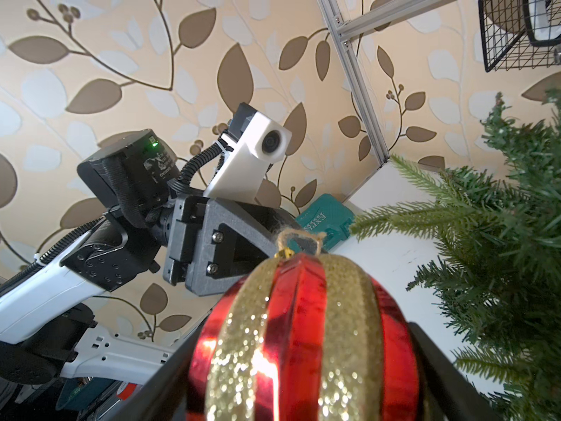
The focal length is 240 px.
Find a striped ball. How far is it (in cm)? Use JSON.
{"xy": [303, 351], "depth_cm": 6.0}
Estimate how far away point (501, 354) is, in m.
0.180
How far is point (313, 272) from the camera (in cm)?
7.7
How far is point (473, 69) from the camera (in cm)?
49.3
